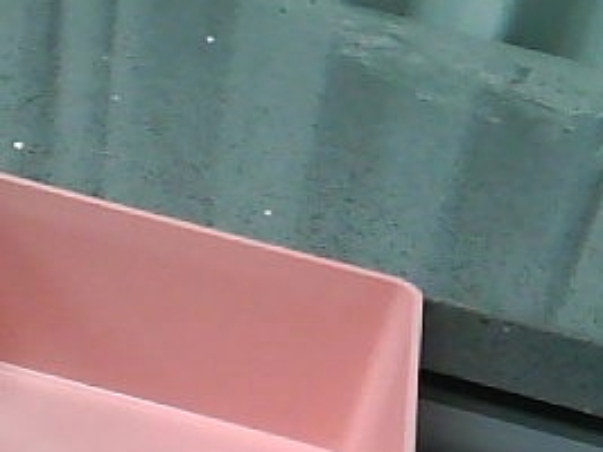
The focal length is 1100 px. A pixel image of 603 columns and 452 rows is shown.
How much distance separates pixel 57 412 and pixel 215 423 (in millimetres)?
78

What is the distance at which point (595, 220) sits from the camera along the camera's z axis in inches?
27.17

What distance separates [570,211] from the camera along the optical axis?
0.699 m

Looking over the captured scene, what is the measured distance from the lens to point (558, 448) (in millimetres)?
564

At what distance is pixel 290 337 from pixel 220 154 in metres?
0.166

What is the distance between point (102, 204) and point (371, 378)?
15.2 cm

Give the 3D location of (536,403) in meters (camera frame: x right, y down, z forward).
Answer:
(0.120, 0.091, 0.563)

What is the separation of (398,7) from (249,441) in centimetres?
72.7

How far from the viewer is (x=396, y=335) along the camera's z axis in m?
0.509

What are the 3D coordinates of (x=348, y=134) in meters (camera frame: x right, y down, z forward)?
(0.032, -0.061, 0.745)

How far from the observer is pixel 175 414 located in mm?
553

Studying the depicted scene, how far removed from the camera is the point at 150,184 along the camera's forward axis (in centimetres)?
59.1

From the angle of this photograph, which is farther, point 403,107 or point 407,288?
point 403,107

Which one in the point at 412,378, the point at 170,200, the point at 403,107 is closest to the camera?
the point at 412,378

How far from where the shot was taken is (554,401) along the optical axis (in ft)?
1.776

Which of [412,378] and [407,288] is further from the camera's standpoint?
[407,288]

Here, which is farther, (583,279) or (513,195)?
(513,195)

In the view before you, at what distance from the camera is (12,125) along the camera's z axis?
0.622 metres

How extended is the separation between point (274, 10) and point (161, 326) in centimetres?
56.6

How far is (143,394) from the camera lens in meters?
0.556

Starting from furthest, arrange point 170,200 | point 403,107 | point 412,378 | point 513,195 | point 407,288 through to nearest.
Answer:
point 403,107
point 513,195
point 170,200
point 407,288
point 412,378

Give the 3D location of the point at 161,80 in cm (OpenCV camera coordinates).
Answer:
(-9.7, -10.0, 76.8)

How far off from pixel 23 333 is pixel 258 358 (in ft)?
0.392
